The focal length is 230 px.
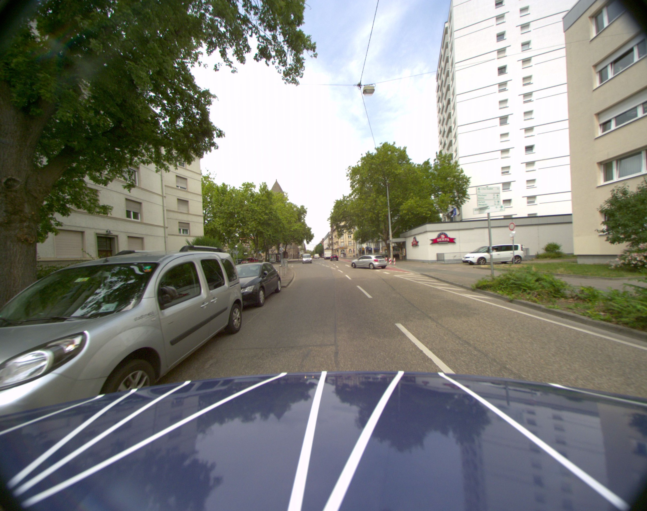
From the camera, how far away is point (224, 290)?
4.59 m

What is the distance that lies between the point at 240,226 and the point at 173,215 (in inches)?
551

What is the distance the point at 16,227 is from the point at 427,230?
88.5 ft

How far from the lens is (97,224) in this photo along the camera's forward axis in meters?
15.6

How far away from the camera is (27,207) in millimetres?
5261

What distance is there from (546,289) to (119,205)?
991 inches

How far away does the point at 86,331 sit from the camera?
2.25m

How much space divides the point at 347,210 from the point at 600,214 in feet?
94.6

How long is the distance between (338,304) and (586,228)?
16.6 m

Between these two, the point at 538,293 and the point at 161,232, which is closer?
the point at 538,293

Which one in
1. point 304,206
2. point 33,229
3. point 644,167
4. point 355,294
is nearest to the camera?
point 33,229

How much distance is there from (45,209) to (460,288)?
1475 cm

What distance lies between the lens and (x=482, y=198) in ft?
28.2

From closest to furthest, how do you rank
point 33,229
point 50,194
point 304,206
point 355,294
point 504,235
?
point 33,229 → point 50,194 → point 355,294 → point 504,235 → point 304,206

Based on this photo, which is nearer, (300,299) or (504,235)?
(300,299)

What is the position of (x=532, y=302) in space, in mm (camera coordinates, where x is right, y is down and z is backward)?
(6015, 1289, -6597)

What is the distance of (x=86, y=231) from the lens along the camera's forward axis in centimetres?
1480

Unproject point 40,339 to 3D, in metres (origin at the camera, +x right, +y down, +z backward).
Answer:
(-2.67, 0.76, -2.13)

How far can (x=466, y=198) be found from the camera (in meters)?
36.0

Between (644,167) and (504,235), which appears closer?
(644,167)

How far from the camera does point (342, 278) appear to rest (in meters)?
16.8

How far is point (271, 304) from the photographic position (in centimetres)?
830

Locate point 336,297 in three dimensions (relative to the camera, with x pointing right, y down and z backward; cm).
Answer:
(49, 163, -929)
